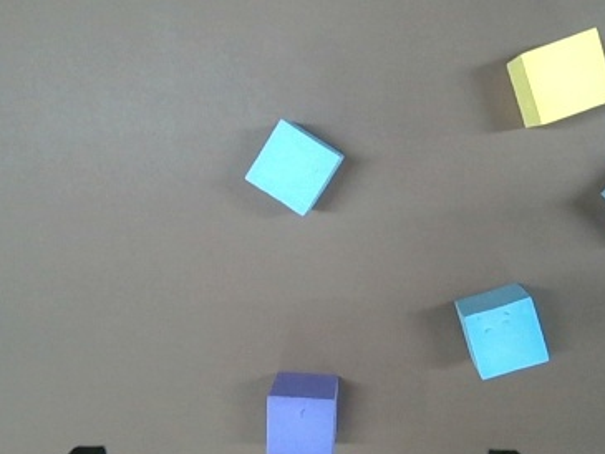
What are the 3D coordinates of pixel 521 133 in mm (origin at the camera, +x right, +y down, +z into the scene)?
(199, -85, 576)

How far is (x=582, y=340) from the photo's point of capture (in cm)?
59.2

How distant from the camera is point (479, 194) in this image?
1.924 ft

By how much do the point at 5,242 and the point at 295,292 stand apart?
29.0cm

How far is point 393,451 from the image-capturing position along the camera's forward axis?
0.627 meters

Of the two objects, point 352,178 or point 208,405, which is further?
point 208,405

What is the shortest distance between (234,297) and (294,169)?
0.154 metres

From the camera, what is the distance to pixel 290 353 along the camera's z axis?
62.7 cm

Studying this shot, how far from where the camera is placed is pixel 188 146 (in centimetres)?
61.2

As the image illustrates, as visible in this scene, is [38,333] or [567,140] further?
[38,333]

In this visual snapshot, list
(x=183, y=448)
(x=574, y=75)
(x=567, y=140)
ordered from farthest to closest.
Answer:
1. (x=183, y=448)
2. (x=567, y=140)
3. (x=574, y=75)

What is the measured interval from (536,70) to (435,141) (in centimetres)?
11.2

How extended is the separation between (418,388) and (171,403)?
247 millimetres

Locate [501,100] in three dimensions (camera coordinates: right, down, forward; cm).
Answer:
(18.0, -11.4, 57.4)

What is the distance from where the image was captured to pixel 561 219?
581 mm

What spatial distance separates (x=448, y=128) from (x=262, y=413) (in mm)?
330

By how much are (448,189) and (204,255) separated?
0.785 feet

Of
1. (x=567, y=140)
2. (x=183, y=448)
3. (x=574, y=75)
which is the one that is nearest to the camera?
(x=574, y=75)

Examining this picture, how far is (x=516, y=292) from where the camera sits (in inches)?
22.04

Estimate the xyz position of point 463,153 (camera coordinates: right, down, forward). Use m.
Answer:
(0.147, -0.067, 0.584)

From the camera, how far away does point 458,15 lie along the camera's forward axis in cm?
56.9

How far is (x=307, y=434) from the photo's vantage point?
573 millimetres

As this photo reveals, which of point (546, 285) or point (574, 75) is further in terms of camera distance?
point (546, 285)
